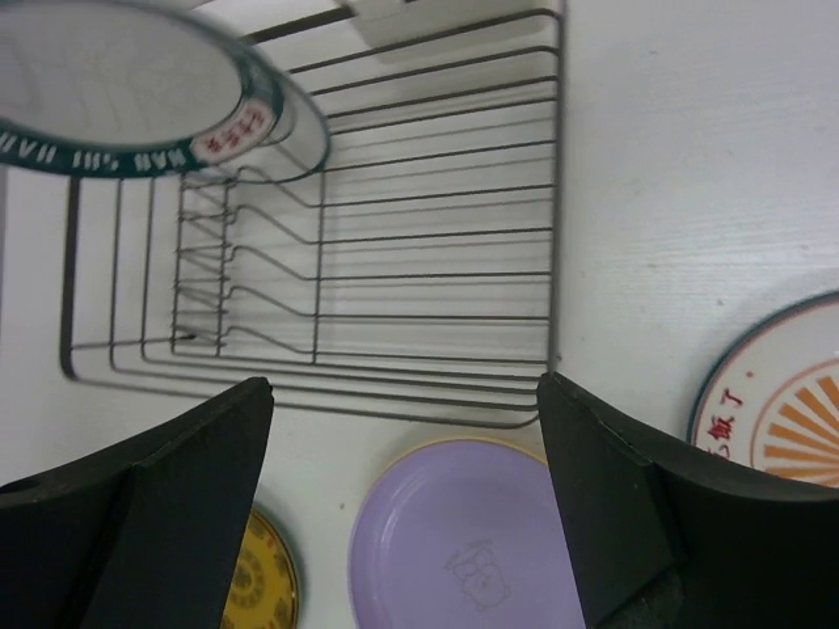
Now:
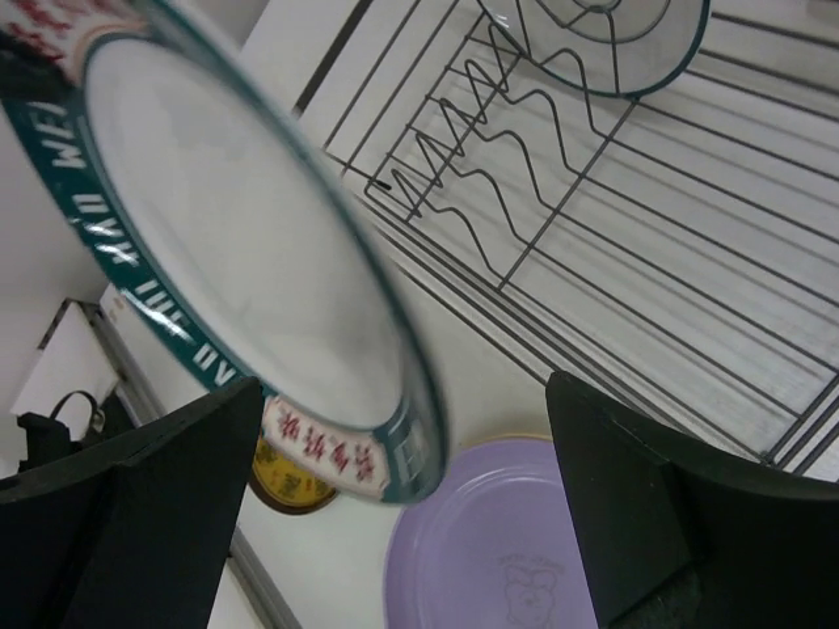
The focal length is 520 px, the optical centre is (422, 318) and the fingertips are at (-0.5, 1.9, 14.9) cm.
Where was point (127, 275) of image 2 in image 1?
out of view
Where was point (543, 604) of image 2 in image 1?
[495, 579]
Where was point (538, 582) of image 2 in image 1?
[480, 560]
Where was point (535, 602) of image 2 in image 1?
[488, 580]
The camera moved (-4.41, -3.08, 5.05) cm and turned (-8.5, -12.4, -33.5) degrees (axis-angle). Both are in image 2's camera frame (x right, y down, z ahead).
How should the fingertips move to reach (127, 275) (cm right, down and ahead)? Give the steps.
In image 1: out of view, so can't triangulate
Depth ≈ 21.7 cm
Right of the camera = (x - centre x) × depth / focal length = (127 - 422) × 21.7 / 520 = -12.3 cm
Down from the camera = (y - centre y) × depth / focal length = (275 - 318) × 21.7 / 520 = -1.8 cm
From the fingertips = (right, down, depth) - fingertips = (-12.3, -1.8, 21.7) - (-0.5, 1.9, 14.9) = (-11.8, -3.7, 6.8) cm
Between the fingers? no
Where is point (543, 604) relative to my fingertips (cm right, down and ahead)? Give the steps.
In image 1: (495, 579)
Lens distortion: small
With the camera's turn undone = (495, 579) rotated by (8.5, 12.4, 33.5) degrees = (468, 525)
Shift in y = 525 - 604 = -79 px
Pixels from centre = 525 - 318 = 207 px
Depth = (focal length × move down - pixels from centre × move ahead) / shift = (520 × (-3.08) - 207 × 5.05) / (-79) = (-1601.6 - 1045.35) / (-79) = -2646.95 / (-79) = 33.5 cm
Right of the camera ≈ 7.9 cm
Down from the camera ≈ 18.7 cm
From the fingertips = (right, down, depth) - fingertips = (7.9, 18.7, 33.5) - (-0.5, 1.9, 14.9) = (8.4, 16.8, 18.6) cm
Between the fingers? no
